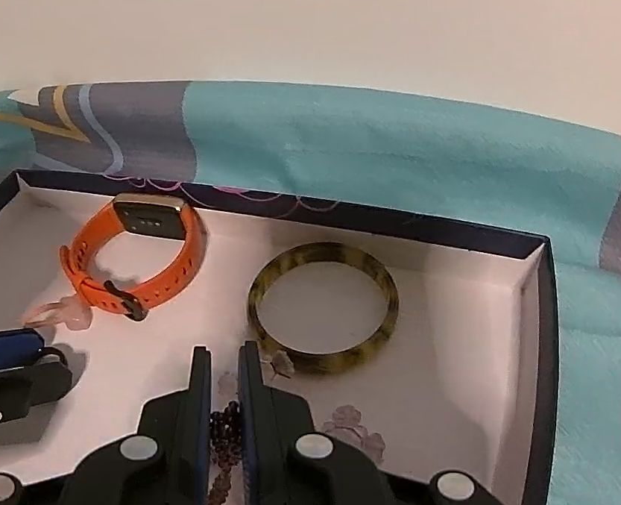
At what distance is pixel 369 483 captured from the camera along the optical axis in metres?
0.07

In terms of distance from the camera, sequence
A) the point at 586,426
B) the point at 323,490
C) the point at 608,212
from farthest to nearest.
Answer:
the point at 608,212 > the point at 586,426 > the point at 323,490

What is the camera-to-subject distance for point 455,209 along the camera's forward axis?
23.9cm

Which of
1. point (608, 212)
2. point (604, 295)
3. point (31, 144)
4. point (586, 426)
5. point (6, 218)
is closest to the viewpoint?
point (586, 426)

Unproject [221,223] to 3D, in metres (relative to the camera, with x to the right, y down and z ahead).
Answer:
(-0.042, -0.014, 0.215)

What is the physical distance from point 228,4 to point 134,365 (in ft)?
0.64

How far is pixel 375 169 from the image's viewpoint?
0.24 metres

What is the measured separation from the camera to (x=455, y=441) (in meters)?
0.15

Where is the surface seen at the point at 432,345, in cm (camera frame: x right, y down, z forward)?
(4.9, 3.6, 17.4)

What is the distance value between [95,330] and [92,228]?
0.06m

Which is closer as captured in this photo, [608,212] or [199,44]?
[608,212]

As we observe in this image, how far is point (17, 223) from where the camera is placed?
0.805 feet

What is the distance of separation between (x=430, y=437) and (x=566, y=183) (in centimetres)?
14.5

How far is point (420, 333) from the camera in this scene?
0.18 m

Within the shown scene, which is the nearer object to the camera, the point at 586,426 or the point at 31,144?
the point at 586,426

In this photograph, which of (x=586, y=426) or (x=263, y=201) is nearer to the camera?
(x=586, y=426)

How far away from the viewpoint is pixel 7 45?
28.8 cm

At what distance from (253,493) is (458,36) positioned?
0.699ft

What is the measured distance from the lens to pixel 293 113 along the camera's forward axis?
0.796 ft

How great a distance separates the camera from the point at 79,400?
16.4 centimetres

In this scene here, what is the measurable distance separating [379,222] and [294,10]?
4.81 inches

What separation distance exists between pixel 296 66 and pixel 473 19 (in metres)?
0.10

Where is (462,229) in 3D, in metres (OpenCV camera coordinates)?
(0.062, -0.009, 0.178)
